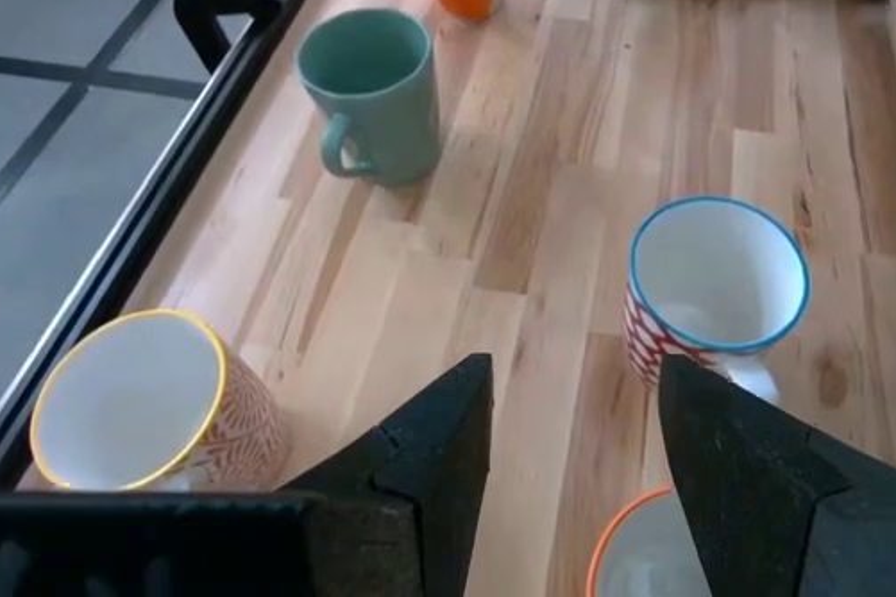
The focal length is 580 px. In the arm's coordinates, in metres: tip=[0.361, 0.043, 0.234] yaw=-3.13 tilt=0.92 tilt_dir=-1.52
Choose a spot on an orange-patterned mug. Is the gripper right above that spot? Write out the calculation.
Orange-patterned mug: at (156, 419)
Where the gripper would land: (577, 556)
Offset right in the image ≈ -0.187 m
Offset up in the image ≈ 0.043 m
Image right, in the arm's axes = (cos(yaw), sin(yaw)) = (cos(-3.13), sin(-3.13)) = (-1.000, -0.012)
Image up, in the arm's axes = (-sin(yaw), cos(yaw)) = (0.012, -1.000)
Move = offset right × image right + offset up × image up = -0.187 × (-1.000, -0.012) + 0.043 × (0.012, -1.000) = (0.188, -0.041) m
New position = tip + move = (0.361, 0.043) + (0.188, -0.041) = (0.549, 0.002) m
Distance to move = √(0.188² + (-0.041)²) = 0.192 m
Lined up (within 0.02 m)? 0.192 ≥ 0.02, so no
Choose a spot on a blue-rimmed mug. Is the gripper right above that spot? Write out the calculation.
Blue-rimmed mug: at (719, 274)
Where the gripper would land: (577, 556)
Offset right in the image ≈ 0.082 m
Offset up in the image ≈ 0.129 m
Image right, in the arm's axes = (cos(yaw), sin(yaw)) = (cos(-3.13), sin(-3.13)) = (-1.000, -0.012)
Image up, in the arm's axes = (-sin(yaw), cos(yaw)) = (0.012, -1.000)
Move = offset right × image right + offset up × image up = 0.082 × (-1.000, -0.012) + 0.129 × (0.012, -1.000) = (-0.080, -0.130) m
New position = tip + move = (0.361, 0.043) + (-0.080, -0.130) = (0.281, -0.087) m
Distance to move = √((-0.080)² + (-0.130)²) = 0.153 m
Lined up (within 0.02 m)? 0.153 ≥ 0.02, so no
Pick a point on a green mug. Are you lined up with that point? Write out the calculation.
Green mug: at (367, 68)
Where the gripper would land: (577, 556)
Offset right in the image ≈ -0.143 m
Offset up in the image ≈ 0.320 m
Image right, in the arm's axes = (cos(yaw), sin(yaw)) = (cos(-3.13), sin(-3.13)) = (-1.000, -0.012)
Image up, in the arm's axes = (-sin(yaw), cos(yaw)) = (0.012, -1.000)
Move = offset right × image right + offset up × image up = -0.143 × (-1.000, -0.012) + 0.320 × (0.012, -1.000) = (0.147, -0.318) m
New position = tip + move = (0.361, 0.043) + (0.147, -0.318) = (0.508, -0.275) m
Distance to move = √(0.147² + (-0.318)²) = 0.350 m
Lined up (within 0.02 m)? 0.350 ≥ 0.02, so no
